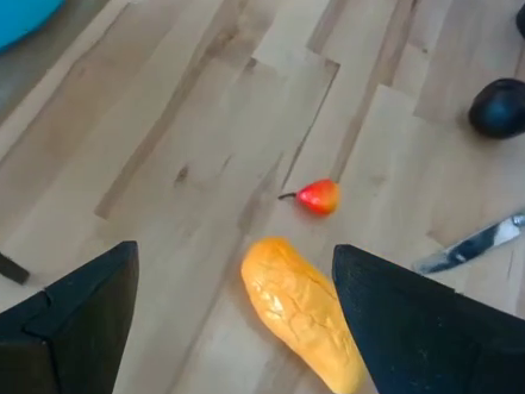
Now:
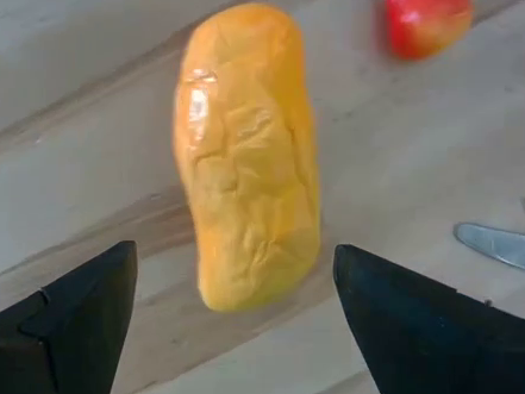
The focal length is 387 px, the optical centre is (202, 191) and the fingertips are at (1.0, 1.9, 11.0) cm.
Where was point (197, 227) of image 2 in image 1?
[308, 355]
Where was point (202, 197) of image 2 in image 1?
[304, 336]
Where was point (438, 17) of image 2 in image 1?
[326, 194]
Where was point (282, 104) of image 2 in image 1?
[304, 273]
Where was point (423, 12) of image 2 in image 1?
[318, 196]
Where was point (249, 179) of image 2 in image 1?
[316, 313]
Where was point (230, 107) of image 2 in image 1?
[286, 289]
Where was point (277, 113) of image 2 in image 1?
[306, 278]
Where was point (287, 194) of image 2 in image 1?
[334, 308]
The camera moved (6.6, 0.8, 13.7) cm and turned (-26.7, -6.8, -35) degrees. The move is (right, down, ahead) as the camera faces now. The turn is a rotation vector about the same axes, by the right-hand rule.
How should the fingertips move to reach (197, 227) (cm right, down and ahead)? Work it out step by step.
Same point in image 1: (308, 355)
Lens distortion: small
Corrected for the turn = (308, 355) rotated by (26.7, 6.8, 35) degrees = (288, 218)
Shift in x = 288 − 197 = 91 px
Pixels from centre = 288 − 202 = 86 px
Depth = (focal length × move right − pixels from centre × move ahead) / shift = (387 × 6.6 − 86 × 13.7) / 91 = (2554.2 − 1178.2) / 91 = 1376 / 91 = 15.1 cm
Right of the camera = (x − centre x) × depth / focal length = (197 − 202) × 15.1 / 387 = -0.2 cm
Down from the camera = (y − centre y) × depth / focal length = (227 − 191) × 15.1 / 387 = 1.4 cm
Offset = (right, down, depth) − fingertips = (-0.2, 1.4, 15.1) − (1.0, 1.9, 11.0) = (-1.2, -0.5, 4.1) cm
Would the fingertips close on that exact spot? no
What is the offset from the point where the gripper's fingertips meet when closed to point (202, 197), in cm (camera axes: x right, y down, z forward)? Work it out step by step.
Same point in image 1: (304, 336)
Lens distortion: small
Corrected for the turn = (304, 336) rotated by (26.7, 6.8, 35) degrees = (297, 204)
Shift in x = 297 − 202 = 95 px
Pixels from centre = 297 − 202 = 95 px
Depth = (focal length × move right − pixels from centre × move ahead) / shift = (387 × 6.6 − 95 × 13.7) / 95 = (2554.2 − 1301.5) / 95 = 1252.7 / 95 = 13.2 cm
Right of the camera = (x − centre x) × depth / focal length = (202 − 202) × 13.2 / 387 = 0.0 cm
Down from the camera = (y − centre y) × depth / focal length = (197 − 191) × 13.2 / 387 = 0.2 cm
Offset = (right, down, depth) − fingertips = (0.0, 0.2, 13.2) − (1.0, 1.9, 11.0) = (-1.0, -1.7, 2.2) cm
Would the fingertips close on that exact spot? no
